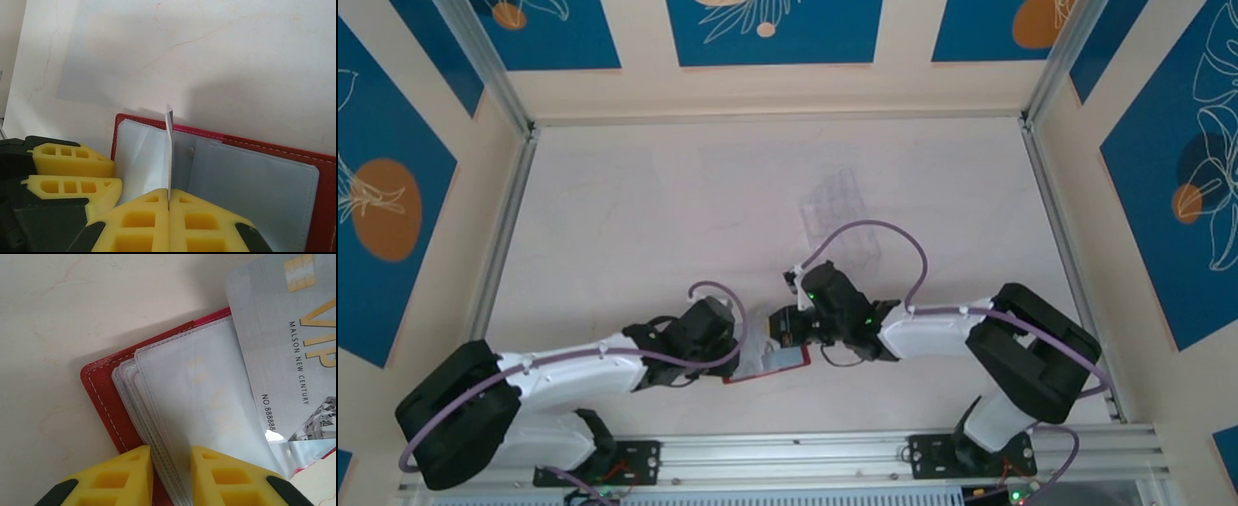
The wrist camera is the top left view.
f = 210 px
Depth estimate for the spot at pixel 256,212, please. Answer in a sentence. The spot at pixel 256,212 lies at roughly 10.5 centimetres from the camera.
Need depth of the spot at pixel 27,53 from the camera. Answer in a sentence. The scene depth at the spot at pixel 27,53 is 39.9 centimetres.
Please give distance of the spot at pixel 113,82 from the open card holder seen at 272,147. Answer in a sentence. From the spot at pixel 113,82 to the open card holder seen at 272,147 it is 15.4 centimetres.
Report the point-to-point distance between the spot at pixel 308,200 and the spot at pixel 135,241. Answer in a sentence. Going straight from the spot at pixel 308,200 to the spot at pixel 135,241 covers 7.9 centimetres.
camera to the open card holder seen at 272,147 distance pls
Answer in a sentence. From where the picture was taken, the open card holder seen at 272,147 is about 10.5 centimetres away.
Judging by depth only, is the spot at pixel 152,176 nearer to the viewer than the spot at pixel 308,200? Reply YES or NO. NO
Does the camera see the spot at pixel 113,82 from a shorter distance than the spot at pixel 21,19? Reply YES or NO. YES
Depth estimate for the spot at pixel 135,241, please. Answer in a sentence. The scene depth at the spot at pixel 135,241 is 5.9 centimetres.
